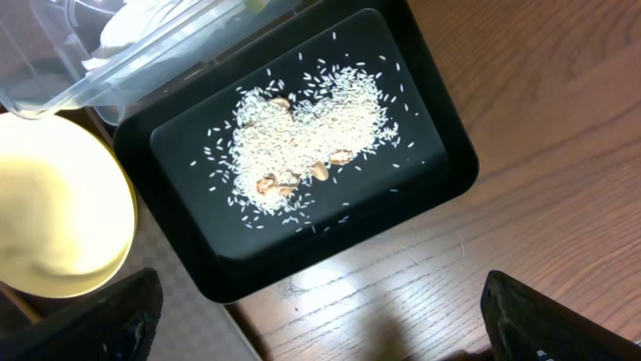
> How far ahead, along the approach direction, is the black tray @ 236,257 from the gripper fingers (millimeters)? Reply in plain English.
Counting only the direction the gripper points, the black tray @ 236,257 is ahead of the jaw tips by 197 millimeters.
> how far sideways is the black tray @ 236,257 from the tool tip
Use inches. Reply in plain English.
To line the gripper up with the black tray @ 236,257, it needs to move 3.3 inches to the left.
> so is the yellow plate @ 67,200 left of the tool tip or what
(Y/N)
Y
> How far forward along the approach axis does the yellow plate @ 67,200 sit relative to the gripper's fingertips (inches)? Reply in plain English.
Ignoring sideways offset, the yellow plate @ 67,200 is ahead of the fingertips along the tool axis by 8.5 inches.
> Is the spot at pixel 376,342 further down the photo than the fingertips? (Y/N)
Y.
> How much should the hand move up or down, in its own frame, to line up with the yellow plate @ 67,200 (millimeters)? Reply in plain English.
The TCP, moving up or down in the gripper's frame to center on the yellow plate @ 67,200, needs to go 84 millimeters down.
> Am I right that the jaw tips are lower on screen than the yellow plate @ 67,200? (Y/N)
Y.
